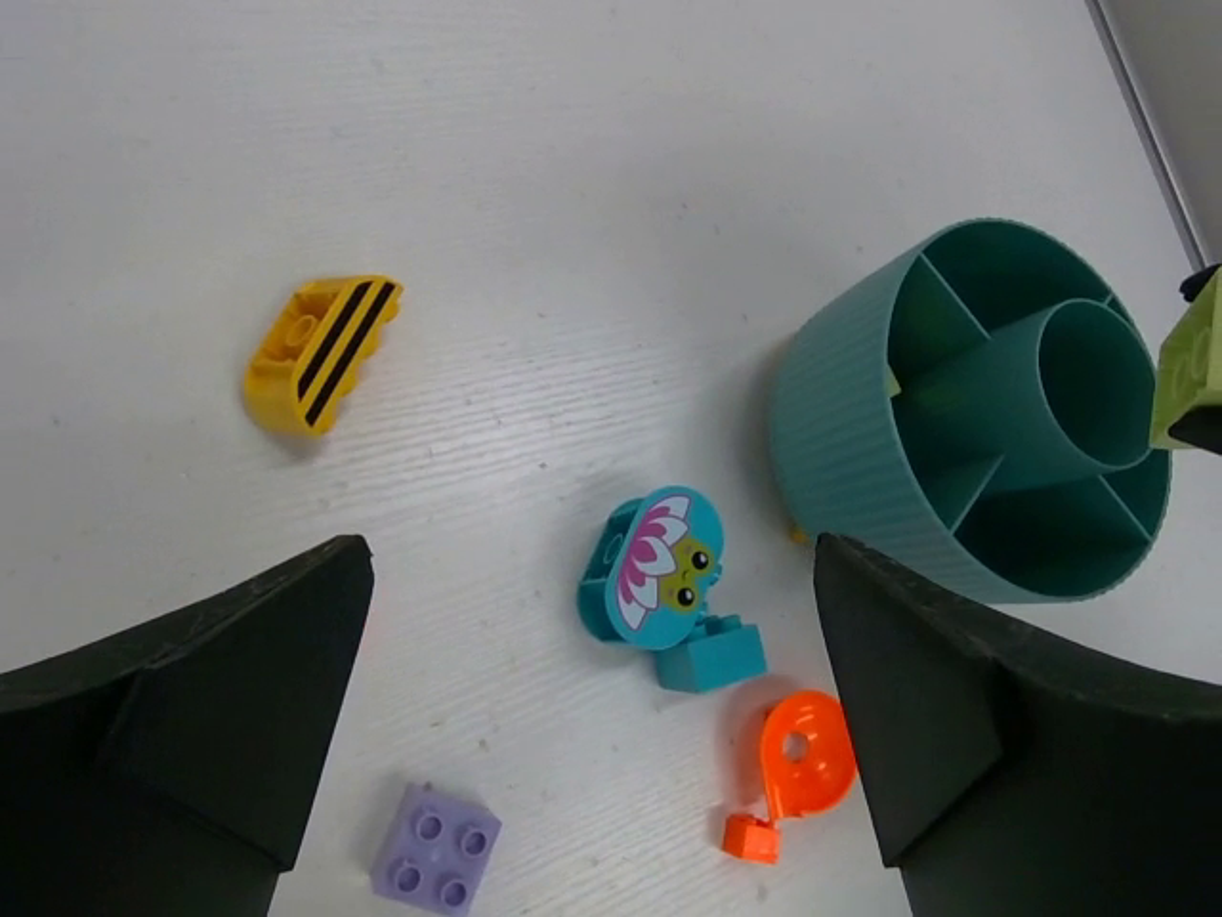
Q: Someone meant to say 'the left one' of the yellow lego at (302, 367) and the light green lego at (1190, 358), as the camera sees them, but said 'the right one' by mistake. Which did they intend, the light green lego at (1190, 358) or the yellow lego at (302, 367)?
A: The yellow lego
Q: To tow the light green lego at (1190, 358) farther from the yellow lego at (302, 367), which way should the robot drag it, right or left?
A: Right
